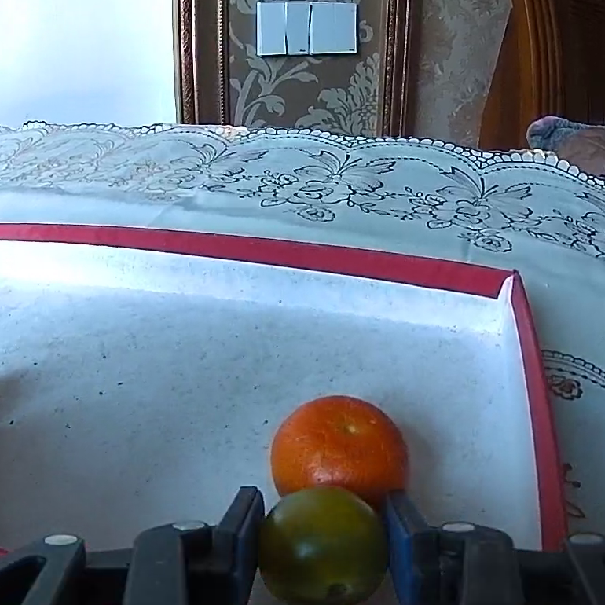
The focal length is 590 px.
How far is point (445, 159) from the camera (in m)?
0.502
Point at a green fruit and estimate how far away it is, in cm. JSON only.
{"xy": [321, 542], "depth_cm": 12.0}
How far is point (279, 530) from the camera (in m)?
0.123
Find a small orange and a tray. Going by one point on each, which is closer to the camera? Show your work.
Small orange: at (339, 440), depth ≈ 17.1 cm
Tray: at (142, 361), depth ≈ 25.4 cm
Compare the depths: 17.1 < 25.4
Closer: small orange
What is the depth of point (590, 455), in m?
0.213
